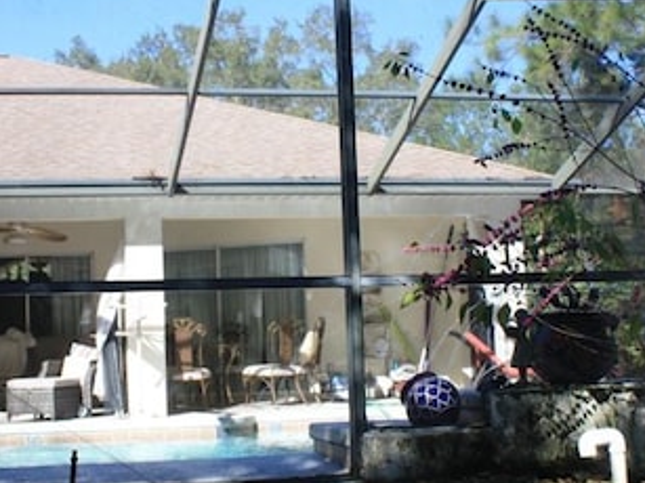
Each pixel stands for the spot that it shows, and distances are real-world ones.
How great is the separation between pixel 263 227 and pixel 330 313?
4.96 feet

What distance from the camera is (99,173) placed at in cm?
1085

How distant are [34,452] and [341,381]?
5.19m

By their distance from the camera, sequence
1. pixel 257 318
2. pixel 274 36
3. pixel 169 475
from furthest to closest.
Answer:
pixel 257 318 > pixel 274 36 > pixel 169 475

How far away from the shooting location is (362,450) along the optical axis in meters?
5.78

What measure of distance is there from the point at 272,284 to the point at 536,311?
1.74 meters

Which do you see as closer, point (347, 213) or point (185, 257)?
point (347, 213)

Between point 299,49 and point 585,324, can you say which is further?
point 299,49

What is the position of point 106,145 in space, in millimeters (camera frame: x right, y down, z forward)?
(-2458, -1085, 10507)

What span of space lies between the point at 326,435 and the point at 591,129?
467 centimetres

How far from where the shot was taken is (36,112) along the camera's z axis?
9583 millimetres

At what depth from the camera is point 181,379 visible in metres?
11.2

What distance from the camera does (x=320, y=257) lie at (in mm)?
12837

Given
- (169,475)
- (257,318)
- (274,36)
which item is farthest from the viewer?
(257,318)

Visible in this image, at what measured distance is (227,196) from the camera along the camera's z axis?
11.7 meters

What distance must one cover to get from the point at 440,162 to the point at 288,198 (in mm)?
1938

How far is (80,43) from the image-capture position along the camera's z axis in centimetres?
814

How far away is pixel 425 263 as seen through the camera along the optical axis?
1314 centimetres

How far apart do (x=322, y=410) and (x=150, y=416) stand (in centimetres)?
195

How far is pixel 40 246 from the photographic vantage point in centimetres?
1261

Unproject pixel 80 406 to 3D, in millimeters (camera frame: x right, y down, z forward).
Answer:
(-2728, 1864, 10370)

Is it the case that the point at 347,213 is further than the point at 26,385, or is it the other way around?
the point at 26,385

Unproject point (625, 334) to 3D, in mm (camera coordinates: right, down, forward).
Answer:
(1975, 619, 6396)
